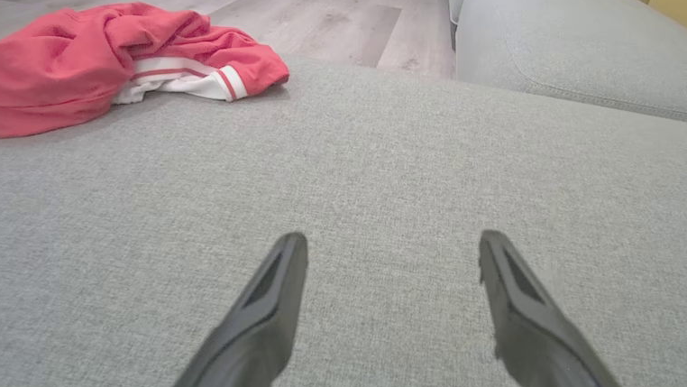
Compare the depth of the spot at 556,247 and the spot at 158,56; which is closer to the camera? -> spot at 556,247
how far away is the spot at 457,188 from the camera in this shot
(Unit: centimetres) Roughly is fine. -> 28
Say the depth of the spot at 36,114. (Unit: centimetres) Roughly is fine. -> 32
Between the spot at 106,210 and the spot at 311,148, how much farther out is the latter? (Unit: centimetres) Roughly is fine. -> 6
Guess how far the spot at 306,372 is from the lens. (Unit: centimetres) Roughly is fine. -> 18
In the actual world, the spot at 457,188 is how far from the spot at 311,148? (Unit: centimetres) Roughly is fine. -> 10
Distance from the spot at 306,372 to the spot at 106,210? (Unit: centimetres) Roughly is fine. -> 15
